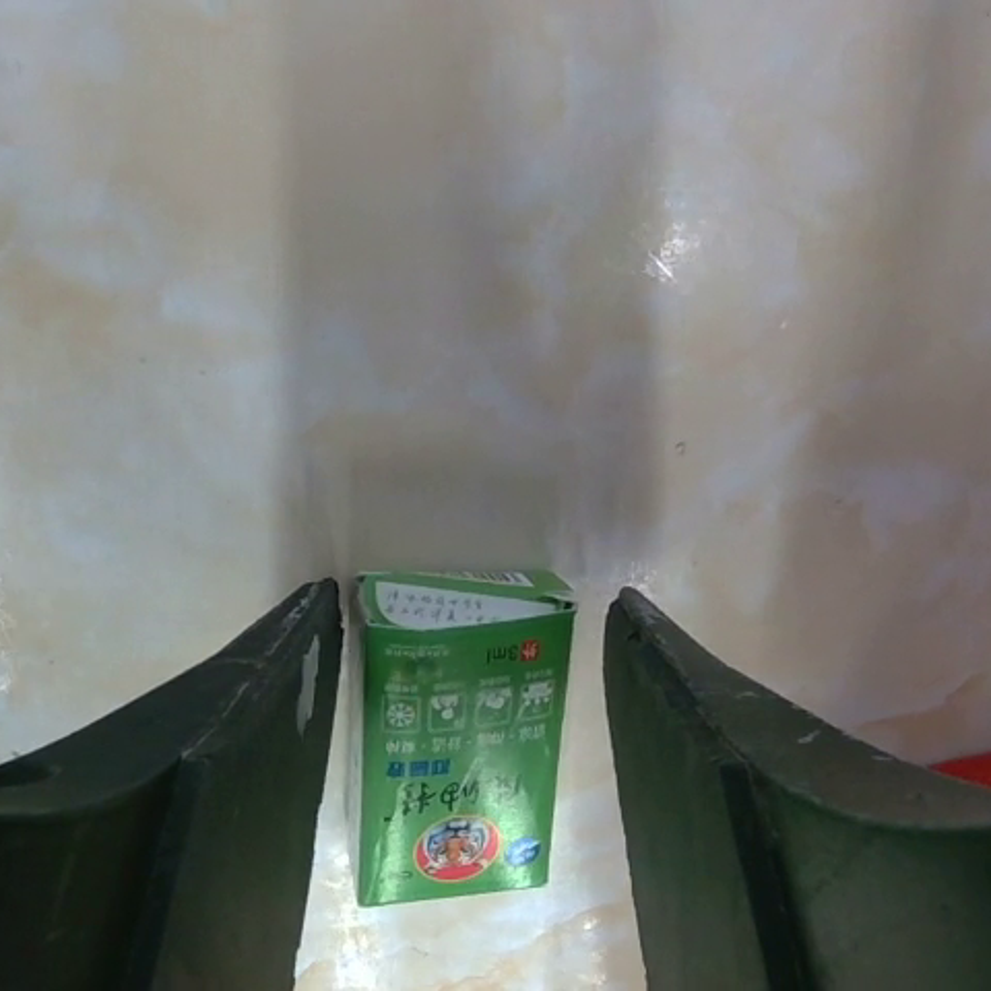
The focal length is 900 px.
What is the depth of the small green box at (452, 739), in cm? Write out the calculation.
True size ≈ 3.4 cm
Endpoints: (360, 739), (560, 739)
Size in pixels = 560 - 360 = 200 px
Depth = focal length · true size / size in pixels = 900 · 3.4 / 200 = 15.3 cm
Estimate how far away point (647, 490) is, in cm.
15.5
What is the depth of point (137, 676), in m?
0.15
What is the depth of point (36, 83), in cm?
11.6
